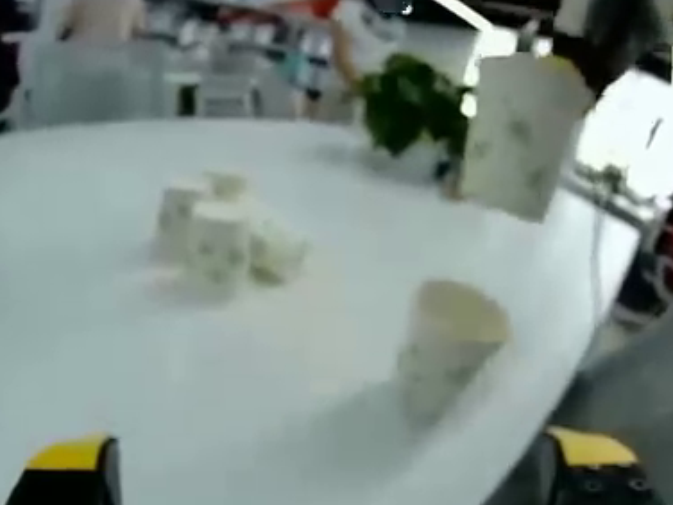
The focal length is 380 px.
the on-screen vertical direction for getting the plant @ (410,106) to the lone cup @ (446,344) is down
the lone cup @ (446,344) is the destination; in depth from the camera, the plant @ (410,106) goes closer
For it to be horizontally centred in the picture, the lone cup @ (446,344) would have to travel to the left.
